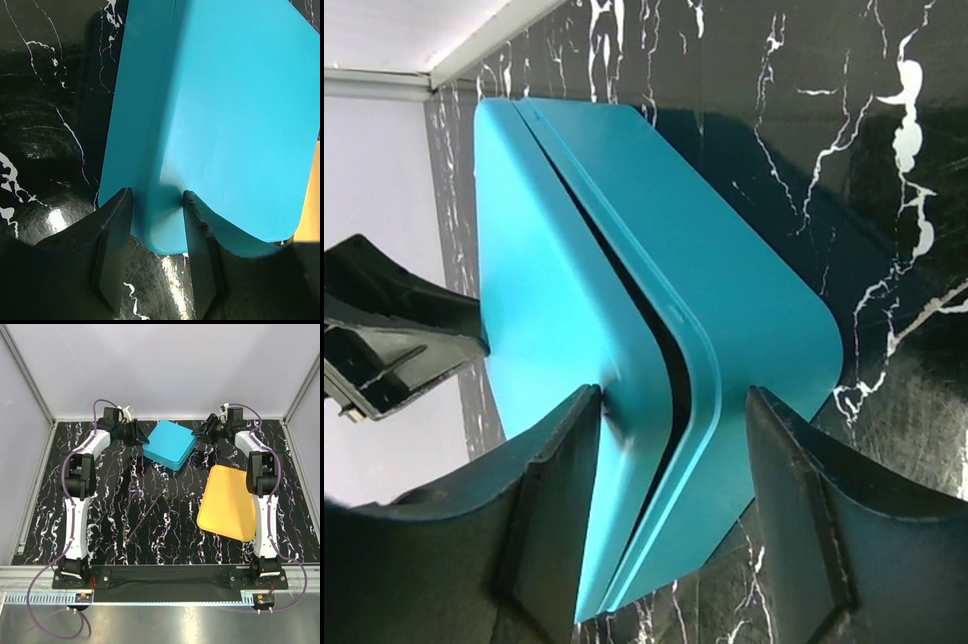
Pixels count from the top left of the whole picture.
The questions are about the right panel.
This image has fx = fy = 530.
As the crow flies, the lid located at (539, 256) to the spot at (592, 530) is 9.7 centimetres.
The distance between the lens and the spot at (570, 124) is 22.4 centimetres.
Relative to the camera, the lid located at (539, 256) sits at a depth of 19.0 centimetres.
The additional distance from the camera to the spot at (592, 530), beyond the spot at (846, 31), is 2.7 centimetres.
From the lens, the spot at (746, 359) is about 14.7 centimetres away.
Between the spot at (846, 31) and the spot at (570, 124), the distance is 11.7 centimetres.
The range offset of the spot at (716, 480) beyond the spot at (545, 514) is 8.9 centimetres.
